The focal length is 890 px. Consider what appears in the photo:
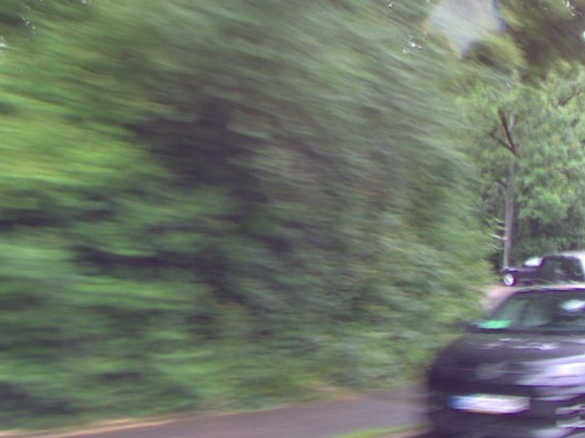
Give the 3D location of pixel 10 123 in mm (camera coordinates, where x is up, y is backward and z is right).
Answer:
(840, -7639, -2500)

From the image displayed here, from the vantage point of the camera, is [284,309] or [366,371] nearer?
[284,309]

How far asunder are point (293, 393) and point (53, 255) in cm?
354

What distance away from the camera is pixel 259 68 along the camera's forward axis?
26.4 ft

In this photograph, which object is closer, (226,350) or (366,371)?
(226,350)

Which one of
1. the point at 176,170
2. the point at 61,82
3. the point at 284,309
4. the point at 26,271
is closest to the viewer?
the point at 26,271

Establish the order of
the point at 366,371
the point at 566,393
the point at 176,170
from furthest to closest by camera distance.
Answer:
1. the point at 366,371
2. the point at 176,170
3. the point at 566,393

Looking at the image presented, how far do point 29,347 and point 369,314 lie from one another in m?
5.80

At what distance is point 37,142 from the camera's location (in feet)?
25.1

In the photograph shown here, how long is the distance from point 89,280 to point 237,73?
2325 millimetres

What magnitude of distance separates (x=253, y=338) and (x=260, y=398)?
0.68 m

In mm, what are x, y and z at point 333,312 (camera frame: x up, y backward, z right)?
(-1165, -11709, 495)

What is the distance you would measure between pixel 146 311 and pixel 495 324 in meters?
3.42

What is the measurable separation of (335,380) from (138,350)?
3.11 meters

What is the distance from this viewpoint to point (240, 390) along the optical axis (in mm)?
9547

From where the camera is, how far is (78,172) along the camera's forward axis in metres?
7.61

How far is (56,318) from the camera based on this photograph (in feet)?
24.8

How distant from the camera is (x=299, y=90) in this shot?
7820 millimetres

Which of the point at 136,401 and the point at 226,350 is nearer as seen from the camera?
the point at 136,401

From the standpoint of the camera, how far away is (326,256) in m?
11.1

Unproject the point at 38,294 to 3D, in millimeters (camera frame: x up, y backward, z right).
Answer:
(-647, -7687, -2258)

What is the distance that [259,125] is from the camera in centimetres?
813

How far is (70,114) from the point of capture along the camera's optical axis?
839 centimetres
